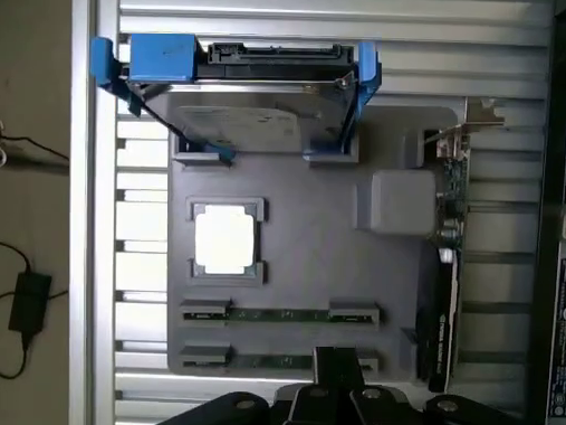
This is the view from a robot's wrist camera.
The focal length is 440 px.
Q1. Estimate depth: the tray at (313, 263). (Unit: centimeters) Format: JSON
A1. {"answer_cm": 33.0}

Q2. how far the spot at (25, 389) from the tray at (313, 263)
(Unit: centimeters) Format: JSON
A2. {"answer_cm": 128.6}

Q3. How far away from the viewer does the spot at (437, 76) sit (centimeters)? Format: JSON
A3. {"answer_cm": 33.6}

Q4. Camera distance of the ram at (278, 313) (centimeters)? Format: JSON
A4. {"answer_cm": 33.1}

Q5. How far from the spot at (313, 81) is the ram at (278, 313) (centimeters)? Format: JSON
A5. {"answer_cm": 19.8}

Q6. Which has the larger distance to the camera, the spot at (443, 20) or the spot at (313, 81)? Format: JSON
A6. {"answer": "spot at (443, 20)"}

